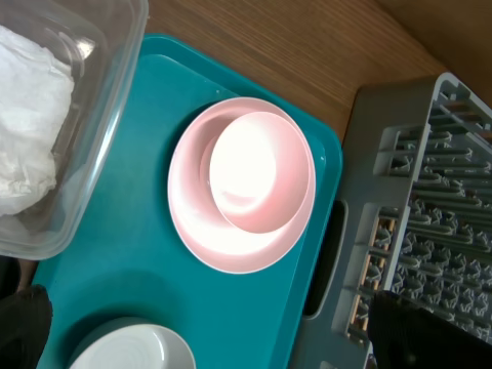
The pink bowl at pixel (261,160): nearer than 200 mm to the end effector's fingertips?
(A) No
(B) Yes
(A)
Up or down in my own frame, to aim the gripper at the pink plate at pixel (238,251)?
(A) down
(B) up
(A)
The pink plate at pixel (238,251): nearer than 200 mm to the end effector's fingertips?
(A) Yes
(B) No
(B)
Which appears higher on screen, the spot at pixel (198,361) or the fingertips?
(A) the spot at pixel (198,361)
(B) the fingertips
(B)
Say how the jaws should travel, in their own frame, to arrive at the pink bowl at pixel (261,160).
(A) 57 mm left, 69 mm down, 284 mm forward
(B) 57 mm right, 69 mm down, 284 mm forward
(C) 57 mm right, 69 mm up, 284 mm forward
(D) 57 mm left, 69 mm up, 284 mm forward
(B)
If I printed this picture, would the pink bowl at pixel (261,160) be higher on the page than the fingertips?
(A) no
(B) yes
(B)
